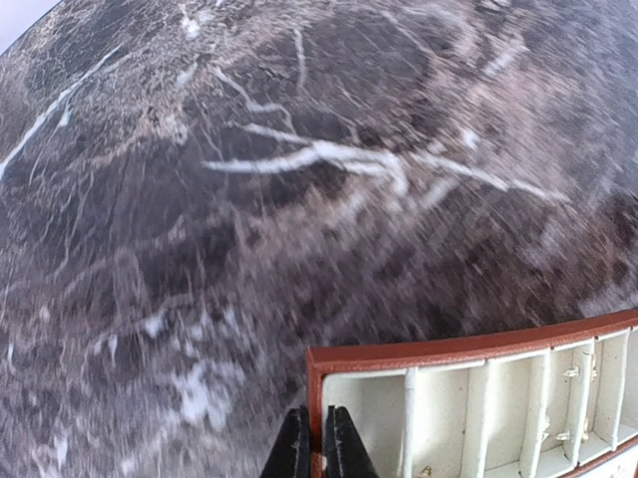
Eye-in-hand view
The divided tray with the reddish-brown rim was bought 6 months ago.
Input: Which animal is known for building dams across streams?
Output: The beaver
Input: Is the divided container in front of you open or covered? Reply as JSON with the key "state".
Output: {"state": "open"}
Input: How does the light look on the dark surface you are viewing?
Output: The surface is shiny, with many small streaky reflections of light on it.
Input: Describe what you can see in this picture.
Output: A white divided tray with a reddish-brown rim sits on a dark, marble-patterned surface with white veins, with the dark tips of my gripper at the bottom edge.
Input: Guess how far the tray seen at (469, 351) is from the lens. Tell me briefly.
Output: Roughly 8.5 cm.
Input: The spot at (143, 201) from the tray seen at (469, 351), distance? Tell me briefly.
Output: Roughly 13.1 cm in a straight line.
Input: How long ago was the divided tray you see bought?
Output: 6 months ago
